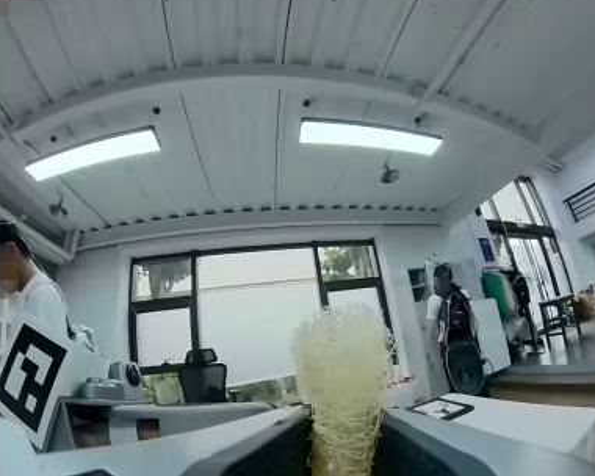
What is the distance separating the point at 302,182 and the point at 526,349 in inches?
163.71

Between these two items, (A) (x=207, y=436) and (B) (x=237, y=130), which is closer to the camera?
(A) (x=207, y=436)

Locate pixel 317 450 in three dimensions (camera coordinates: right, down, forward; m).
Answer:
(0.005, 0.083, 0.069)

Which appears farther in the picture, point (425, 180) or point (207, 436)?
point (425, 180)

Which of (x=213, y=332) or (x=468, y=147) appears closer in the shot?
(x=468, y=147)

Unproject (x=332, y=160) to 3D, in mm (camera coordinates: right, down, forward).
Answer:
(358, -838, 2531)

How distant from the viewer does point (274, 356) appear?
276.4 centimetres

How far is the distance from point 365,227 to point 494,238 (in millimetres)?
2701

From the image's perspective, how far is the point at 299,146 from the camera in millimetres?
2329

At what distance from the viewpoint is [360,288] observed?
3.25 metres

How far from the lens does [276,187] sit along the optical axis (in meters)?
2.85

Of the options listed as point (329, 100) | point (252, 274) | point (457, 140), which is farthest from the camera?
point (252, 274)

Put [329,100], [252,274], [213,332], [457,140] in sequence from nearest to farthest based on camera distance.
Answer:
[329,100] → [457,140] → [213,332] → [252,274]

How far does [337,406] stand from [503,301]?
3956 mm

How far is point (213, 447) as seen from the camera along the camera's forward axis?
0.05 meters

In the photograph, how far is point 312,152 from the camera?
95.22 inches

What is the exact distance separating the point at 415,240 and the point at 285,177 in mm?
2187

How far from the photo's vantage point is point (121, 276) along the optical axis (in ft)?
9.31

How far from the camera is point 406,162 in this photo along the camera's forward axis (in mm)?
2584

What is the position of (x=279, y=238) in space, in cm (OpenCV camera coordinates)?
(-25.2, 0.8, 334.1)

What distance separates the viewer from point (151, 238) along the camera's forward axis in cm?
306.4

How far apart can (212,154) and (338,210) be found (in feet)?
5.96

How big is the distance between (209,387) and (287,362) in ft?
3.35
